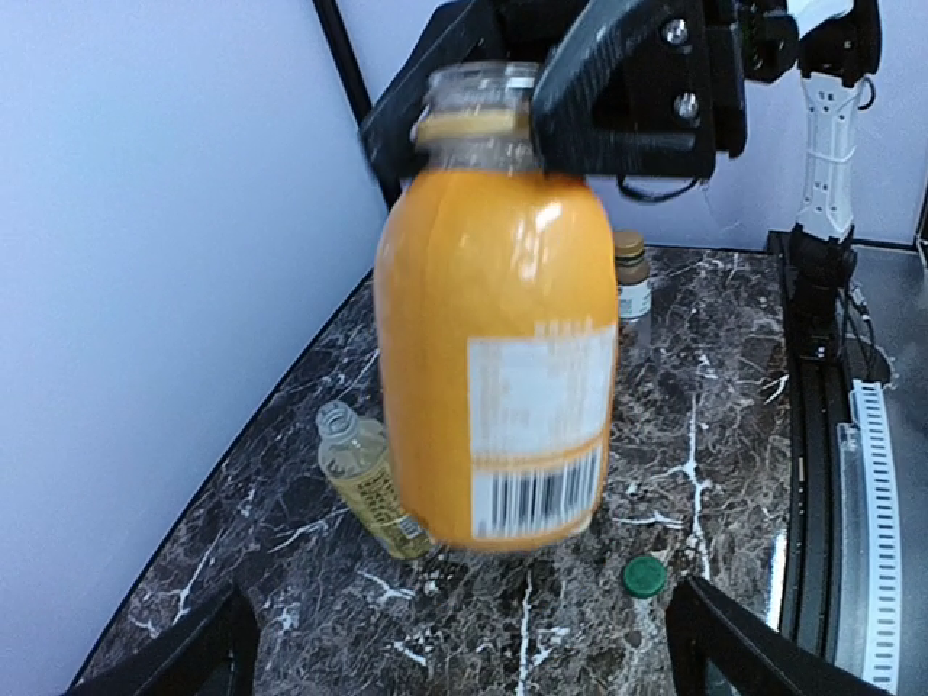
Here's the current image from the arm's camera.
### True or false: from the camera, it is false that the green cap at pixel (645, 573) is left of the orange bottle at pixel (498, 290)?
True

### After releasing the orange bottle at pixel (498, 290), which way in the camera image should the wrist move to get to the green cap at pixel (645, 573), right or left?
Right

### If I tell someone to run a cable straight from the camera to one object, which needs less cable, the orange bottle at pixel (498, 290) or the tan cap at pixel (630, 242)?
The orange bottle

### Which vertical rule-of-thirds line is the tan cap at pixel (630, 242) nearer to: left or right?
Right

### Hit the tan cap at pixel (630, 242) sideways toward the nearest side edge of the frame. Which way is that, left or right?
Right

